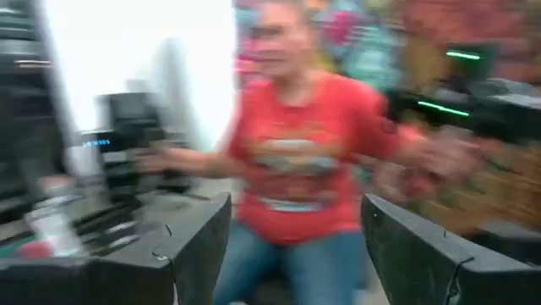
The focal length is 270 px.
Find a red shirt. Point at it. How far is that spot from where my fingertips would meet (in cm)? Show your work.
Where the fingertips would meet: at (298, 203), depth ≈ 11.0 cm
Red shirt: at (296, 144), depth ≈ 76.0 cm
Forward = object depth − fingertip depth = 76.0 − 11.0 = 65.0 cm
Right of the fingertips ≈ 5.4 cm
Down from the fingertips ≈ -4.9 cm
Distance = √(forward² + right² + down²) = √(65.0² + 5.4² + (-4.9)²) = 65.4 cm
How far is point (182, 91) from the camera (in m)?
3.051
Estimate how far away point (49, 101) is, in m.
2.652
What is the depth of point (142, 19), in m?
2.843
